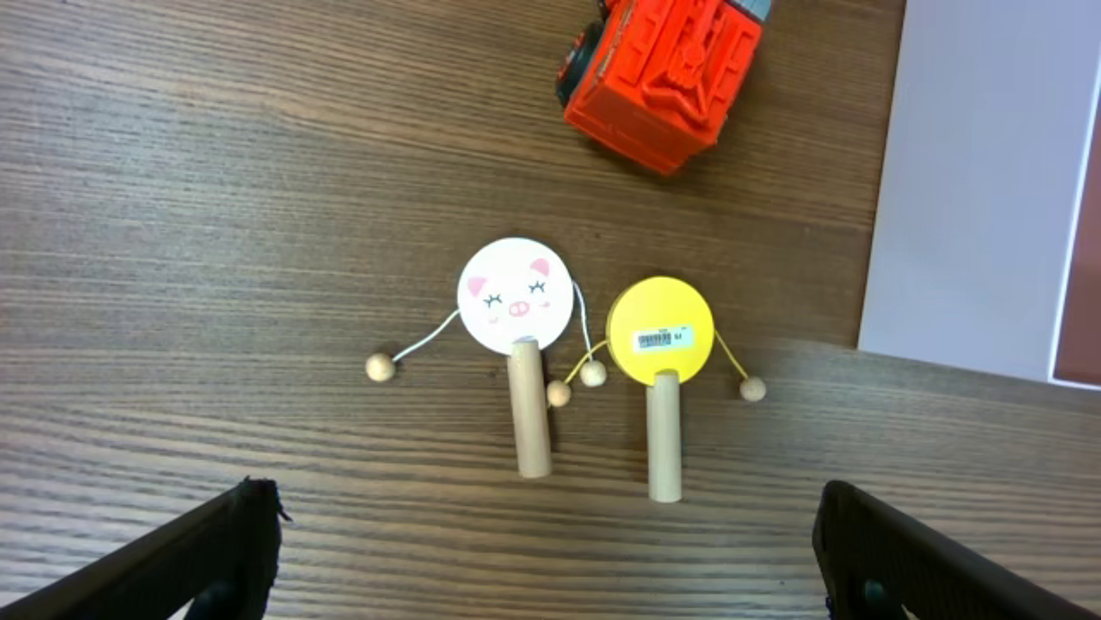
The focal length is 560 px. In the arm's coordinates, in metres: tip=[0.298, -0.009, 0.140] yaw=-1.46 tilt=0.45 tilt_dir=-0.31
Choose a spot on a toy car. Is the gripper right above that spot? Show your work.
Toy car: at (656, 66)
Going straight down, the gripper lands at: (480, 370)
Gap right in the image: about 0.052 m
Gap up in the image: about 0.111 m
Image right, in the arm's axes = (cos(yaw), sin(yaw)) = (cos(-1.46), sin(-1.46)) = (0.111, -0.994)
Image up, in the arm's axes = (-sin(yaw), cos(yaw)) = (0.994, 0.111)
Move = gap right * image right + gap up * image up = 0.052 * (0.111, -0.994) + 0.111 * (0.994, 0.111) = (0.116, -0.039) m
Goal = tip + move = (0.298, -0.009) + (0.116, -0.039) = (0.414, -0.048) m
Length of the move = sqrt(0.116^2 + (-0.039)^2) = 0.122 m
Lined up (within 0.02 m)? 0.122 >= 0.02, so no
